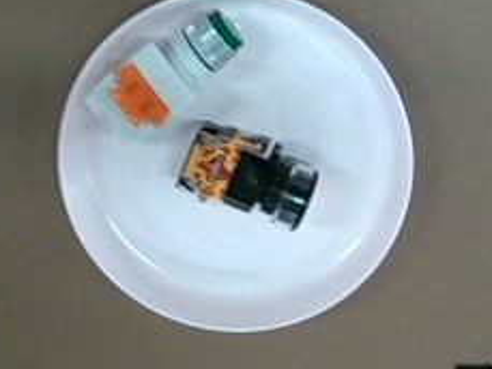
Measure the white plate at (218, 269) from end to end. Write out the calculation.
Actual size ≈ 18.5 cm
Endpoints: (111, 34), (360, 283)
Apparent size = sqrt((360 - 111)^2 + (283 - 34)^2) = 352 px
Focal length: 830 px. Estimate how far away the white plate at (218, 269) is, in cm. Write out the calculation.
Distance from the camera = focal length * actual size / apparent size = 830 * 18.5 / 352 = 43.6 cm
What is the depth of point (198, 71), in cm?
41.6
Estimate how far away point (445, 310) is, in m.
0.457
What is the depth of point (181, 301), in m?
0.453
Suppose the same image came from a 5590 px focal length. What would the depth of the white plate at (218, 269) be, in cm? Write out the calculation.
Distance from the camera = focal length * actual size / apparent size = 5590 * 18.5 / 352 = 293.8 cm
